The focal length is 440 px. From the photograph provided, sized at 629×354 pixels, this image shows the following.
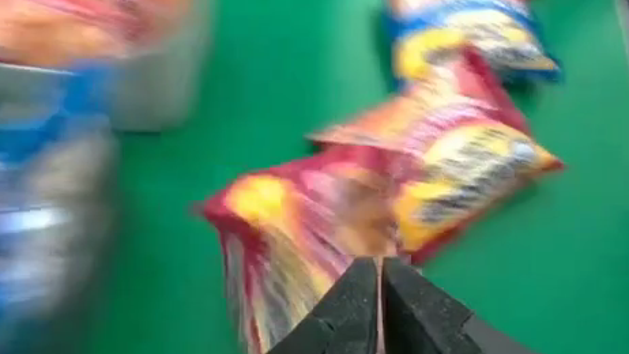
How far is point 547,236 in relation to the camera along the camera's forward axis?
0.290 meters

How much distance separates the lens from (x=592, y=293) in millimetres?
270

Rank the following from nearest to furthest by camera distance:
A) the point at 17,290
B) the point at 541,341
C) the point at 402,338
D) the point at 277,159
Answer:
the point at 402,338 < the point at 17,290 < the point at 541,341 < the point at 277,159

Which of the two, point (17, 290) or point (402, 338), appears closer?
point (402, 338)

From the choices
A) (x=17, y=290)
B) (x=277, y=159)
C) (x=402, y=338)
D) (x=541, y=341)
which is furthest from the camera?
(x=277, y=159)

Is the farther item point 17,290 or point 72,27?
point 72,27

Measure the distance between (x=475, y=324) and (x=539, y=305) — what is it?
0.766 feet

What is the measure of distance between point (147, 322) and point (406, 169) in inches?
6.79

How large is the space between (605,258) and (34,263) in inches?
12.79

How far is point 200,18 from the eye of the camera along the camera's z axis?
32.8 centimetres

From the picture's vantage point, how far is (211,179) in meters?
0.290

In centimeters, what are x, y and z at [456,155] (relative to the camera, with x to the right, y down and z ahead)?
(8.9, -1.3, 27.2)

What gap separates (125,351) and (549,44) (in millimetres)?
411

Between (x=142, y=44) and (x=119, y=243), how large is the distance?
113 mm

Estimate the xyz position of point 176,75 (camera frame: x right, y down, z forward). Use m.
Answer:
(-0.085, -0.062, 0.279)

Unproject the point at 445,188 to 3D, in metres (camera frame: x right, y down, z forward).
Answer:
(0.080, 0.007, 0.265)

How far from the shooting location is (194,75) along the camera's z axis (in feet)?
1.066

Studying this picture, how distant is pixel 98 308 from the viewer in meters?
0.242

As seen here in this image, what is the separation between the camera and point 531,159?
11.01 inches

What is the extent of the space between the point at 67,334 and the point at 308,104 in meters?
0.209

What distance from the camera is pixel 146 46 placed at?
0.238 m

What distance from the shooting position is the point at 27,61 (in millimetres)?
255

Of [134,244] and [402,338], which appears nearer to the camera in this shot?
[402,338]
